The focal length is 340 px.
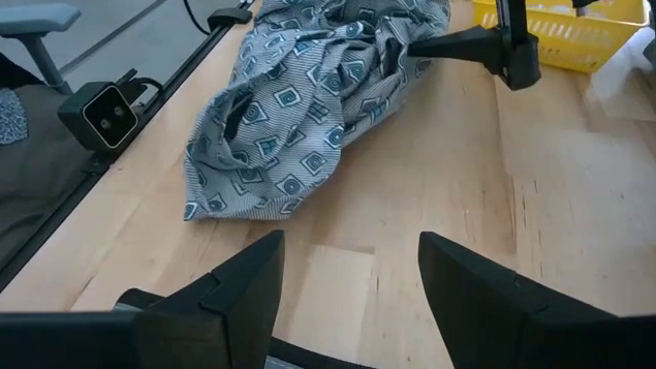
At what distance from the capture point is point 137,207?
0.862ft

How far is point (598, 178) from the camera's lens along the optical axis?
0.260m

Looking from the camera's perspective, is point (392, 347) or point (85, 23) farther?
point (85, 23)

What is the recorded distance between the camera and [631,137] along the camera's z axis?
0.286 m

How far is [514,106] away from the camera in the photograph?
319mm

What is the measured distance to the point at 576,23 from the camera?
0.318 m

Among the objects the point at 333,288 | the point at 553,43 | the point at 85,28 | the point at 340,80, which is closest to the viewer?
the point at 333,288

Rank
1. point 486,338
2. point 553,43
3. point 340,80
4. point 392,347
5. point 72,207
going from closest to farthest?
point 486,338 < point 392,347 < point 340,80 < point 72,207 < point 553,43

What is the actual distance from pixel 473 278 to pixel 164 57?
2.257 meters

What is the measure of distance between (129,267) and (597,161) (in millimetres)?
367

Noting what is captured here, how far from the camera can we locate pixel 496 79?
35.0cm

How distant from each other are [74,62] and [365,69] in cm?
236.6

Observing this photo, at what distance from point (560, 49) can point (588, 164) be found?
0.469 feet

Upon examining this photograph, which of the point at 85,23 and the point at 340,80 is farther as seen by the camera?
the point at 85,23

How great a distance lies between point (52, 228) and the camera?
0.254 m

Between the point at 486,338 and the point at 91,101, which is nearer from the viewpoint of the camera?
the point at 486,338

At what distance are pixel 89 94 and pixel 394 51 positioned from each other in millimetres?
251

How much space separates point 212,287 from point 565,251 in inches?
9.46

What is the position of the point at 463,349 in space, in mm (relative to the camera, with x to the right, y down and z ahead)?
(33, 40, 80)

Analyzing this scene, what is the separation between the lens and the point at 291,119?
22.8 centimetres

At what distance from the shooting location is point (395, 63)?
0.870ft

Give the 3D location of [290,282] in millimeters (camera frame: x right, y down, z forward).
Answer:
(-24, 64, 217)

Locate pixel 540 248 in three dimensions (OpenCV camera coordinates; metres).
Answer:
(0.143, 0.043, 0.224)
